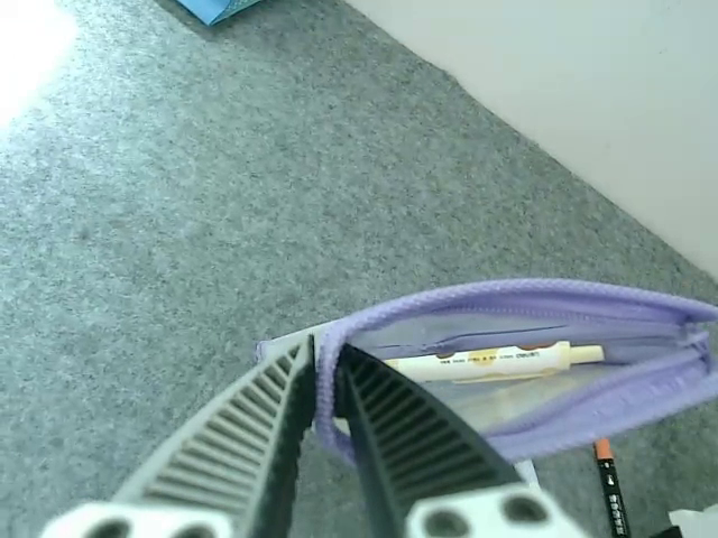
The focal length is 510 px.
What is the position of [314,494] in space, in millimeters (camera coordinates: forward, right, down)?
(283, -24, 126)

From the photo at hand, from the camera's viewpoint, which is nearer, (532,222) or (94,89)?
(94,89)

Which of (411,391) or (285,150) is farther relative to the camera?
(285,150)

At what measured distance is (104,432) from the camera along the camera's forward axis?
0.856 feet

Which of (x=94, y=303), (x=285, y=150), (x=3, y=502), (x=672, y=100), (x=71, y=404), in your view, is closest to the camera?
(x=3, y=502)

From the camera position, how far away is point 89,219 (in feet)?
1.005

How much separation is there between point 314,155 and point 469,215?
0.447 feet

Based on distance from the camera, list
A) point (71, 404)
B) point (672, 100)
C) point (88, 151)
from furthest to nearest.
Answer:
point (672, 100), point (88, 151), point (71, 404)

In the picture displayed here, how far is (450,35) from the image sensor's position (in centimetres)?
46.0

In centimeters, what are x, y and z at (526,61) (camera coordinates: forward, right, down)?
(44.5, 14.8, -18.2)

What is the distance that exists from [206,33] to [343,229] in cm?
19.6

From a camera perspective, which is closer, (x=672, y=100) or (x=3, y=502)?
(x=3, y=502)

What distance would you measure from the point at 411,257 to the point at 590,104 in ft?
0.727

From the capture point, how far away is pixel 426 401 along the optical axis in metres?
0.109

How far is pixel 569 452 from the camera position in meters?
0.354

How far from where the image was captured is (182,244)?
0.320 meters

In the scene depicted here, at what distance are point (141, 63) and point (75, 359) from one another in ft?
0.725

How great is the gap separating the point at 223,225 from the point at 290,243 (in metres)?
0.045

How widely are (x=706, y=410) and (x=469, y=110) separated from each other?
1.074 ft

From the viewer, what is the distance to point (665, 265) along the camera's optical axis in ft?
1.572

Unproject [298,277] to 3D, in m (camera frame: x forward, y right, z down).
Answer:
(0.339, -0.039, 0.006)

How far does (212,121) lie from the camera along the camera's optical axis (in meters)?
0.369

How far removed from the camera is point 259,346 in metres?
0.309
